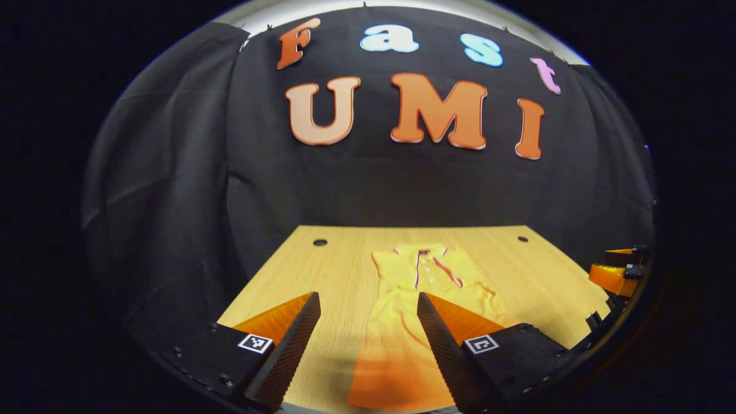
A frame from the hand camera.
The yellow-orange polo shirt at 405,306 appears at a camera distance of 37.2 cm.
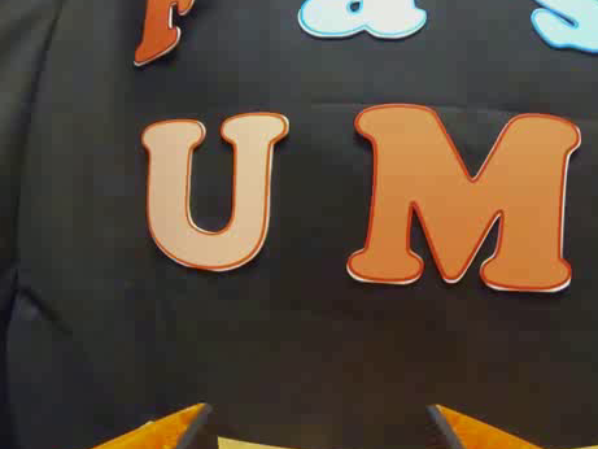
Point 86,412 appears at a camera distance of 75.2 cm.
